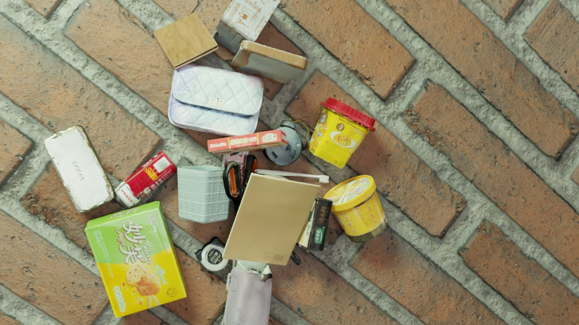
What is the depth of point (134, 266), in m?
1.052
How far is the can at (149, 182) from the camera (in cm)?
108.9
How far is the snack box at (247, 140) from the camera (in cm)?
106.7
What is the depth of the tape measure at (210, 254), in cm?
114.4
